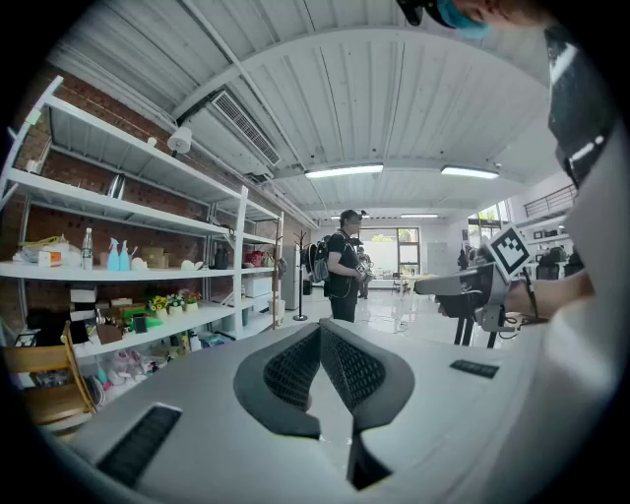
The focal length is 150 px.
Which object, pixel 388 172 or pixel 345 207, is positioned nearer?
pixel 388 172

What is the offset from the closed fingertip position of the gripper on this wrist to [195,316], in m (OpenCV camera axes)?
(-1.121, 0.550, 0.965)

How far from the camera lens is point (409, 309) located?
10.305 feet

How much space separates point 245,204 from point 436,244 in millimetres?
6434

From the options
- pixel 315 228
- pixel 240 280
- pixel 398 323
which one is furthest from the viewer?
pixel 315 228

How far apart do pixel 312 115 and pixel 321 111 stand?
12.2 cm

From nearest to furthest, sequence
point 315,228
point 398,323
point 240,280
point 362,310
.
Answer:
1. point 240,280
2. point 398,323
3. point 362,310
4. point 315,228

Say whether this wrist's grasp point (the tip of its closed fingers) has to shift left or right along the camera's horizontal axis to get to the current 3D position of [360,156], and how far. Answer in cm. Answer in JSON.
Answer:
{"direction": "right", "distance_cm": 72.3}

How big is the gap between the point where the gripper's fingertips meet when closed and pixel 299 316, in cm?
295.2

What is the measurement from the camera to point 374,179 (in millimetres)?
2932

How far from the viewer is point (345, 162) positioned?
91.77 inches

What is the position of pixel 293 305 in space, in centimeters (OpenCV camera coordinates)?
(-52.8, 124.9, 323.9)

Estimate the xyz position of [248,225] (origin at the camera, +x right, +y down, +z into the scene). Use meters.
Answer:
(-1.254, -0.454, 2.566)

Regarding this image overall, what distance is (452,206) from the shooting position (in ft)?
11.188

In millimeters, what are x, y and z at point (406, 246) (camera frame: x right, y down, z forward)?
(3568, -164, 5476)

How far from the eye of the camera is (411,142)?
5.642ft

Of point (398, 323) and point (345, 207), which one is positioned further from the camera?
point (345, 207)

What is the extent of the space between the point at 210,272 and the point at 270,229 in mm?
2249

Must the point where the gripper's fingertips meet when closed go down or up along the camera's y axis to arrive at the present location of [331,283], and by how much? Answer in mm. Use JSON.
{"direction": "down", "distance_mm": 270}

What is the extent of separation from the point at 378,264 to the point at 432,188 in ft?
11.404

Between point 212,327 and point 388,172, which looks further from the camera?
point 388,172

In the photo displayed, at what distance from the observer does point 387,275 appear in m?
5.601

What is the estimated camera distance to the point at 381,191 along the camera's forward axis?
342.4 centimetres

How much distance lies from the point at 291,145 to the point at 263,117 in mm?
523

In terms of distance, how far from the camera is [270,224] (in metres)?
3.309

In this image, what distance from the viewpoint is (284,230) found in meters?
4.119

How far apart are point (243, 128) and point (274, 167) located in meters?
1.277
